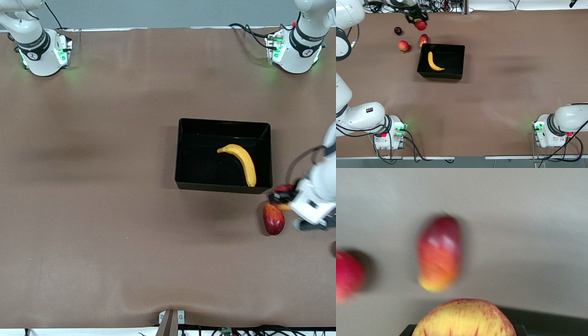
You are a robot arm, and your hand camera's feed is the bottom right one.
> How much is the width of the oblong red-and-yellow fruit seen at (439, 260)?
Approx. 6.5 centimeters
> Tell me how far into the scene the oblong red-and-yellow fruit seen at (439, 260) sits, measured from the camera.
Approx. 30.0 centimeters
> how long is the thing, the oblong red-and-yellow fruit seen at (439, 260)
Approx. 11.3 centimeters
